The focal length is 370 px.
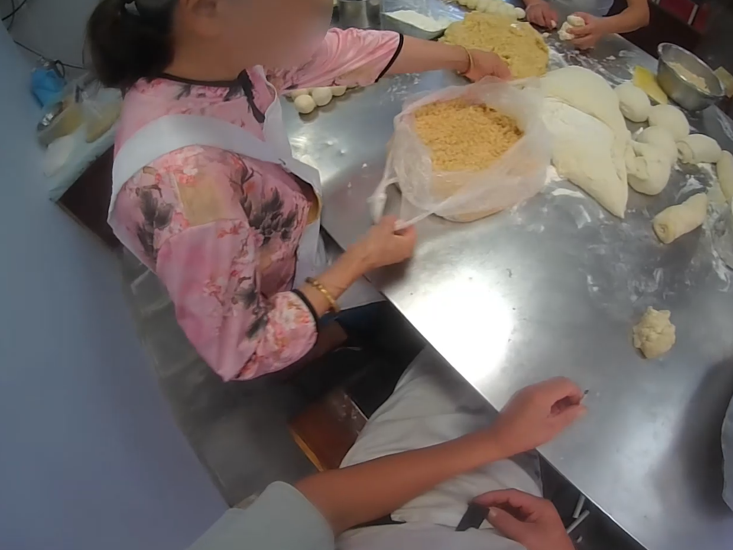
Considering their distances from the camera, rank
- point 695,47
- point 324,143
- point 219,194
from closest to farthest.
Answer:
1. point 219,194
2. point 324,143
3. point 695,47

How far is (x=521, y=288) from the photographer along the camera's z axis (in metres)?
0.536

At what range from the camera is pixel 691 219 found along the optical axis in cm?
50.3

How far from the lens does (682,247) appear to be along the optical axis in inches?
20.47

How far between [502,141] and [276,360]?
1.794ft

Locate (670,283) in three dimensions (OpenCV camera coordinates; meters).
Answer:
(0.559, 0.033, 0.502)

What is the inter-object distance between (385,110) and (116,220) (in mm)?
577

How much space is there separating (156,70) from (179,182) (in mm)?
125

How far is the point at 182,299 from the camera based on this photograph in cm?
34.1

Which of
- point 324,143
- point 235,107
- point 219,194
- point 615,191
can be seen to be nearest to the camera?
point 219,194

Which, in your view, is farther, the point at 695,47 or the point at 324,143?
the point at 695,47

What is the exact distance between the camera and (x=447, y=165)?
23.65 inches

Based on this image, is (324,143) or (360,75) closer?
(360,75)

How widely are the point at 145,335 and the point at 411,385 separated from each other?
1472 millimetres

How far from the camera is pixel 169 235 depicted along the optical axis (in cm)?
29.6

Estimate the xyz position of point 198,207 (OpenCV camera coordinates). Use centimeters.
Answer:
(-15.1, -5.6, 29.7)

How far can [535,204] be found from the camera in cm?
59.5

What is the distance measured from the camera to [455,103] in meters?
0.677

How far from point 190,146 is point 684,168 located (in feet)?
3.200

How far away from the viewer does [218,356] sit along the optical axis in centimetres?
39.2

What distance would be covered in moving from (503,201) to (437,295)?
19.1 cm

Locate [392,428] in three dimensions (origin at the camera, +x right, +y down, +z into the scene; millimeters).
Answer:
(39, 255, 564)
